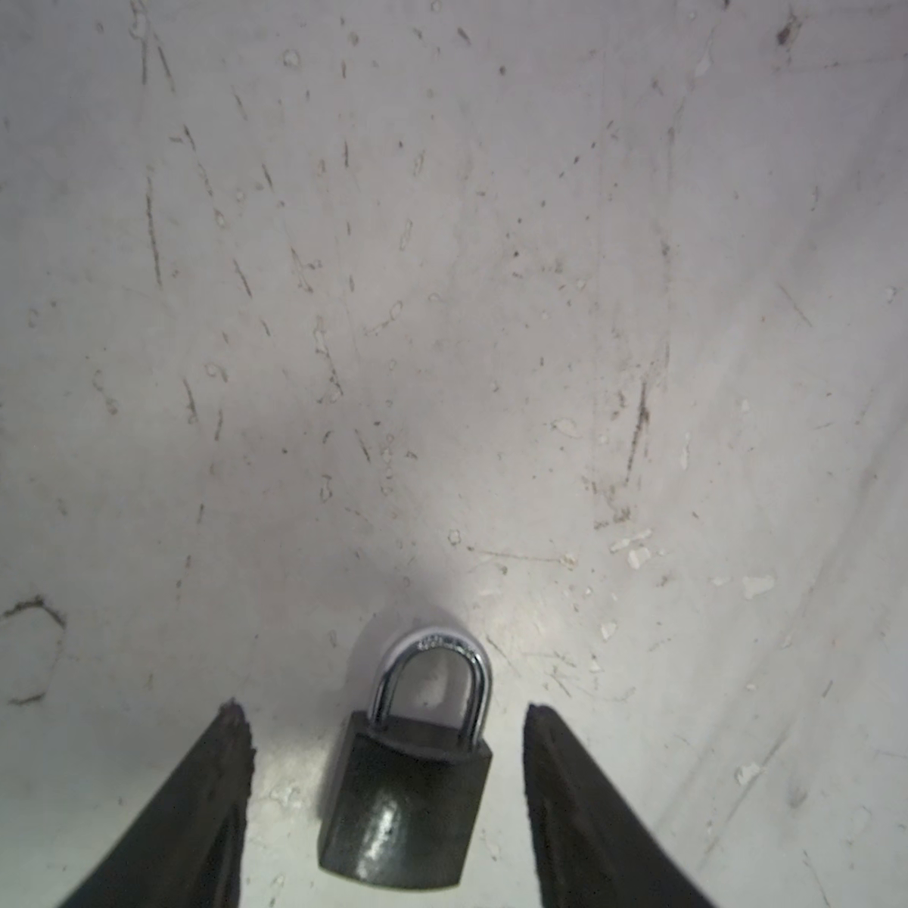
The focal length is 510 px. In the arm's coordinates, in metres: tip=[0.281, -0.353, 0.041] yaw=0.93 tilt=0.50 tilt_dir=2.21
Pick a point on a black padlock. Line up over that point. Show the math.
Black padlock: at (399, 824)
Going straight down, the gripper lands at: (375, 695)
Gap right in the image: about 0.003 m
Gap up in the image: about -0.021 m
Image right, in the arm's axes = (cos(yaw), sin(yaw)) = (cos(0.93), sin(0.93)) = (0.598, 0.802)
Image up, in the arm's axes = (-sin(yaw), cos(yaw)) = (-0.802, 0.598)
Move = gap right * image right + gap up * image up = 0.003 * (0.598, 0.802) + (-0.021) * (-0.802, 0.598) = (0.019, -0.010) m
Goal = tip + move = (0.281, -0.353) + (0.019, -0.010) = (0.300, -0.363) m
Distance to move = sqrt(0.019^2 + (-0.010)^2) = 0.021 m
Already lined up (within 0.02 m)? 0.021 >= 0.02, so no
